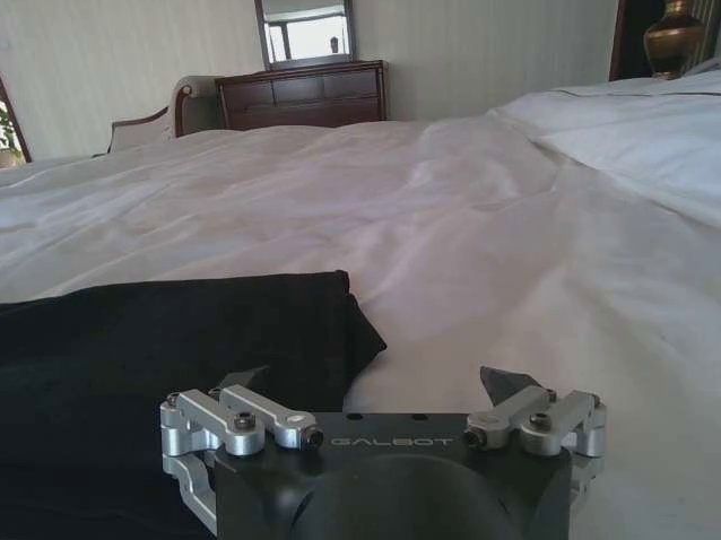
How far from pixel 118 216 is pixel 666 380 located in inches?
24.16

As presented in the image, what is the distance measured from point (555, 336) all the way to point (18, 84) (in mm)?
4826

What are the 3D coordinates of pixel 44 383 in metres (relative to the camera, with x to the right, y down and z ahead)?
(-0.178, 0.064, 0.244)

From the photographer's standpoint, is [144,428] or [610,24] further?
[610,24]

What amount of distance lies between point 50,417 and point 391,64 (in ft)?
11.45

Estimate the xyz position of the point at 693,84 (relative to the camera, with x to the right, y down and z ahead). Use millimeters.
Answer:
(511, -286, 682)

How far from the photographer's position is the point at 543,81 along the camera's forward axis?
3.19 metres

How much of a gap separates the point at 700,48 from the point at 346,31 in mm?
2178

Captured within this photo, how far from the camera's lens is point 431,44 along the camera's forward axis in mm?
3209

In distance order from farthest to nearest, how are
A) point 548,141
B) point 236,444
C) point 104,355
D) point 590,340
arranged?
point 548,141 > point 104,355 > point 590,340 > point 236,444

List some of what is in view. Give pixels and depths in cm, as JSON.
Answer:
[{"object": "shirt", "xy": [170, 339], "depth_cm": 27.8}]

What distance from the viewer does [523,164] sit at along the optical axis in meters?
0.69

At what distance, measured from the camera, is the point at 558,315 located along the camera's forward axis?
262mm

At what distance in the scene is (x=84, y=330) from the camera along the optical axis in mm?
291

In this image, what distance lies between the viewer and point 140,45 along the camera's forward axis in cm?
344.9

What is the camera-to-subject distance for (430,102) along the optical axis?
132.29 inches

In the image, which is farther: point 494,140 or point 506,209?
point 494,140

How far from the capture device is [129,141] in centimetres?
360.6
